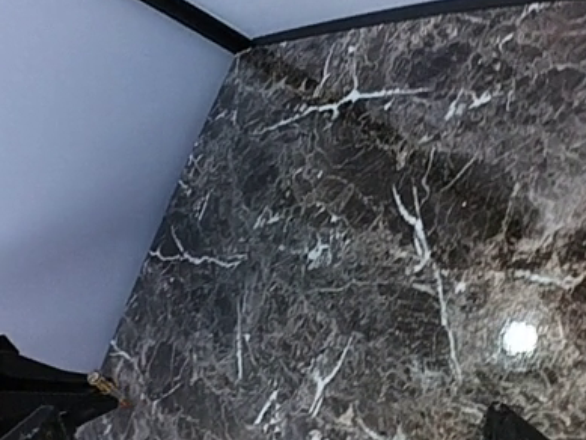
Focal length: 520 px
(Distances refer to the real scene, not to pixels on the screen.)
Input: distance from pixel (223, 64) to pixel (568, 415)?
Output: Roughly 76.3 cm in a straight line.
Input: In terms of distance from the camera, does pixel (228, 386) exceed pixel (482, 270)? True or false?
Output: true
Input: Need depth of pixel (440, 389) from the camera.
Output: Depth: 30.8 cm.
